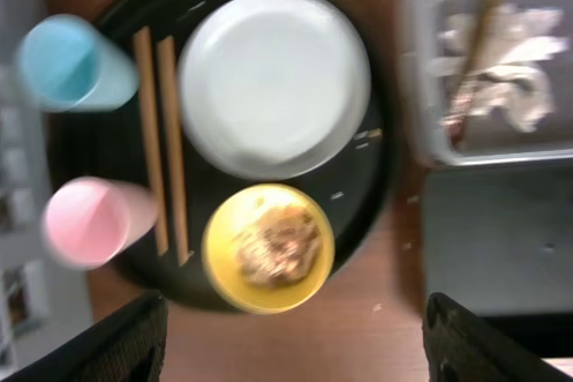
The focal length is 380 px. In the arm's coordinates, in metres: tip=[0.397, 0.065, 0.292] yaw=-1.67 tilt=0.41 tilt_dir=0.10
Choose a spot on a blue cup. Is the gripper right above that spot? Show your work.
Blue cup: pixel (77, 70)
Spot straight below the gripper: (319, 200)
Gap right in the picture ≈ -0.235 m
Gap up in the picture ≈ 0.126 m
Picture right, in the arm's axes = (cos(yaw), sin(yaw)) = (cos(-1.67), sin(-1.67)) = (-0.099, -0.995)
Picture up, in the arm's axes = (-sin(yaw), cos(yaw)) = (0.995, -0.099)
Move = gap right × picture right + gap up × picture up = -0.235 × (-0.099, -0.995) + 0.126 × (0.995, -0.099) = (0.149, 0.221) m
New position = tip + move = (0.397, 0.065) + (0.149, 0.221) = (0.546, 0.286) m
Distance to move = √(0.149² + 0.221²) = 0.267 m
Lined up (within 0.02 m)? 0.267 ≥ 0.02, so no
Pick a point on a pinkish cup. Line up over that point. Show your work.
Pinkish cup: pixel (100, 215)
Spot straight below the gripper: (319, 200)
Gap right in the picture ≈ -0.208 m
Gap up in the picture ≈ -0.013 m
Picture right, in the arm's axes = (cos(yaw), sin(yaw)) = (cos(-1.67), sin(-1.67)) = (-0.099, -0.995)
Picture up, in the arm's axes = (-sin(yaw), cos(yaw)) = (0.995, -0.099)
Move = gap right × picture right + gap up × picture up = -0.208 × (-0.099, -0.995) + (-0.013) × (0.995, -0.099) = (0.008, 0.208) m
New position = tip + move = (0.397, 0.065) + (0.008, 0.208) = (0.405, 0.273) m
Distance to move = √(0.008² + 0.208²) = 0.208 m
Lined up before moving (within 0.02 m)? 0.208 ≥ 0.02, so no
